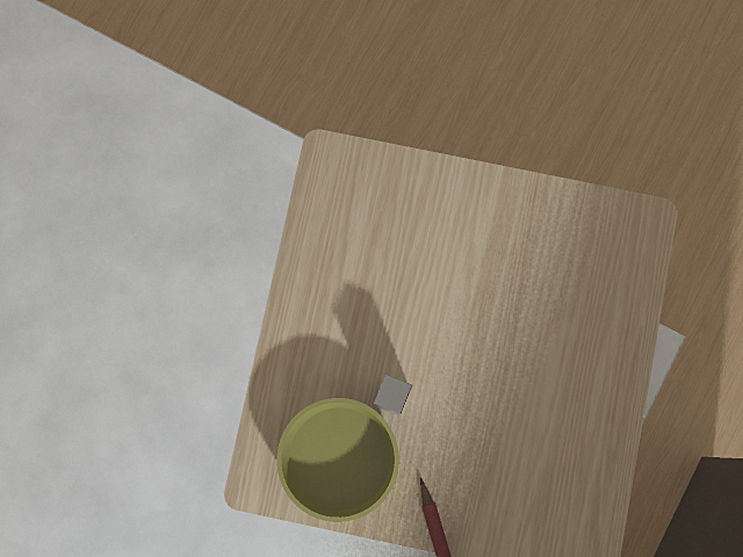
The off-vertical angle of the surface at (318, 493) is 90°.
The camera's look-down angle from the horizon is 81°.
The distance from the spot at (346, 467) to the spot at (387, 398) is 4 inches.
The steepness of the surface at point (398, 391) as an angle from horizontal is 0°.
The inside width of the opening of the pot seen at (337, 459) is 4 inches.
